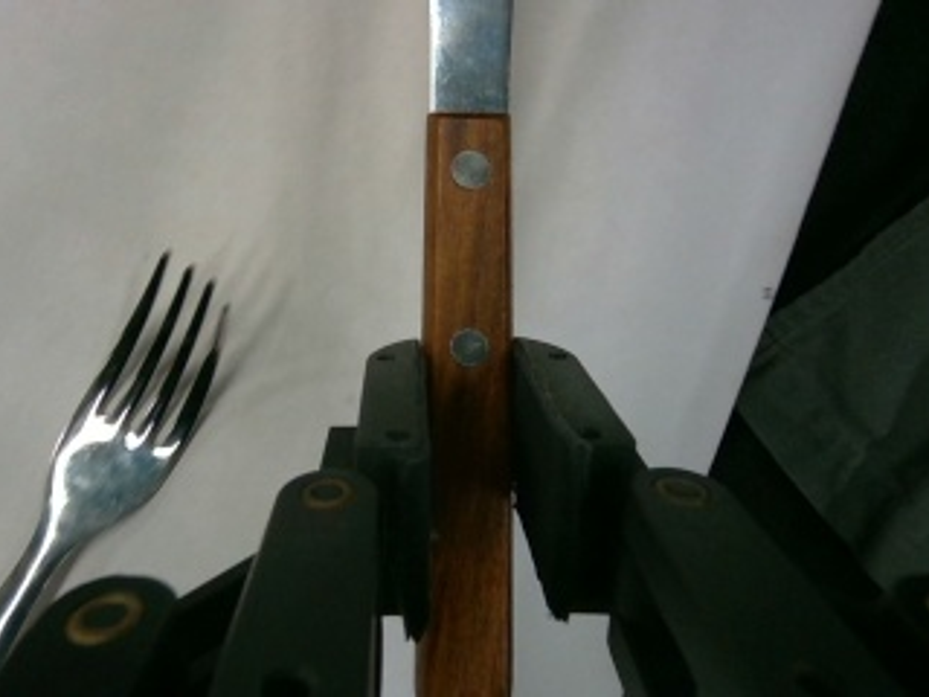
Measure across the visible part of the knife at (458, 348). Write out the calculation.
Physical size: about 1.2 cm
Edge pixels: (425, 348), (509, 348)
Size in pixels = 509 - 425 = 84 px
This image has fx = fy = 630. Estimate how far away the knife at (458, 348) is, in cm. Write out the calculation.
Distance from the camera = focal length * physical size / size in pixels = 630 * 1.2 / 84 = 9.0 cm
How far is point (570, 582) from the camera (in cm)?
7.1
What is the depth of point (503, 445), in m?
0.091
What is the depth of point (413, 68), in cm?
15.1
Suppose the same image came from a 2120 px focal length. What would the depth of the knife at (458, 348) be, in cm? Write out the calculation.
Distance from the camera = focal length * physical size / size in pixels = 2120 * 1.2 / 84 = 30.3 cm
